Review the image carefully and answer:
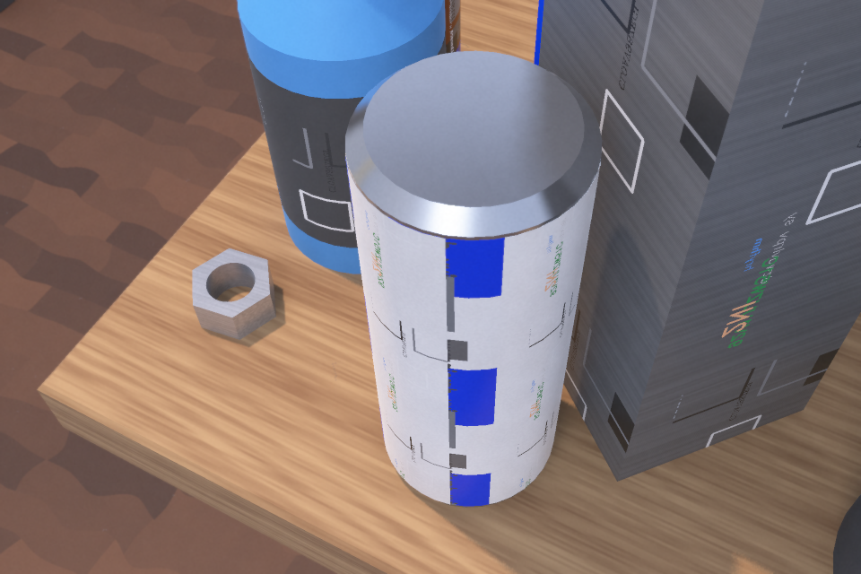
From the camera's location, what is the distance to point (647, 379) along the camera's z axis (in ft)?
0.80

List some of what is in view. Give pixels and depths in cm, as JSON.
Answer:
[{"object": "nut", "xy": [225, 279], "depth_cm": 33.5}]

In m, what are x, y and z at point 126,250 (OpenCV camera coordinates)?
(-0.402, -0.048, 1.277)

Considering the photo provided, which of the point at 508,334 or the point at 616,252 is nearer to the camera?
the point at 508,334

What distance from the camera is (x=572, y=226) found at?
0.19 m

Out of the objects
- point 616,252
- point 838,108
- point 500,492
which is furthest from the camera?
point 500,492

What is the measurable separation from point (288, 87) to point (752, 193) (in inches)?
5.52

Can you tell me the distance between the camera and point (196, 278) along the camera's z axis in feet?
1.07

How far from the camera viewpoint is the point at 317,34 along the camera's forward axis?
0.26m

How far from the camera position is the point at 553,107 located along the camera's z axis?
0.650 ft

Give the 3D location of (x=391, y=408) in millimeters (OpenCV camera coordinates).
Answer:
(-10, 33, 259)

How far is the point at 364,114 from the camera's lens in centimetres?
19.9

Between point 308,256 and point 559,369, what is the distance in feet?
0.43

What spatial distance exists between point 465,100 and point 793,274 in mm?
91

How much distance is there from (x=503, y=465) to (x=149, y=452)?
0.12 m

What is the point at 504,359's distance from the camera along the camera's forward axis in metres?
0.22

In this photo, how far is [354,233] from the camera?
324 mm

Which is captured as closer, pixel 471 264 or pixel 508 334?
pixel 471 264
